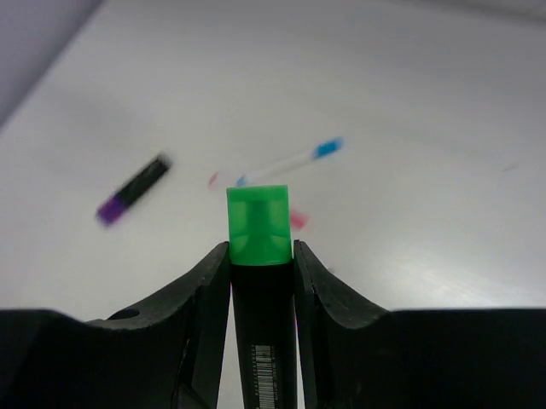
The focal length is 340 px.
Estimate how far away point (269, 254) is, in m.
0.128
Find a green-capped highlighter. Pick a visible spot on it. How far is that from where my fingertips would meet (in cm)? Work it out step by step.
Where the fingertips would meet: at (262, 250), depth ~ 14.9 cm
Green-capped highlighter: at (258, 215), depth ~ 13.0 cm
Ahead = object depth - fingertip depth = 13.0 - 14.9 = -1.9 cm
Right of the fingertips ~ -0.1 cm
Down from the fingertips ~ -1.6 cm
Straight-line distance = sqrt(ahead**2 + right**2 + down**2) = sqrt((-1.9)**2 + (-0.1)**2 + (-1.6)**2) = 2.5 cm
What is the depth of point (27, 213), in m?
0.426
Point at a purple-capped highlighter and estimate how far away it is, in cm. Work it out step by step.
Pixel: (139, 185)
Edge pixels: (101, 220), (167, 159)
Apparent size = sqrt((167 - 101)**2 + (220 - 159)**2) = 90 px
Actual size ~ 10.5 cm
Depth = focal length * actual size / apparent size = 340 * 10.5 / 90 = 39.7 cm
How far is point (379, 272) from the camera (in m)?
0.325
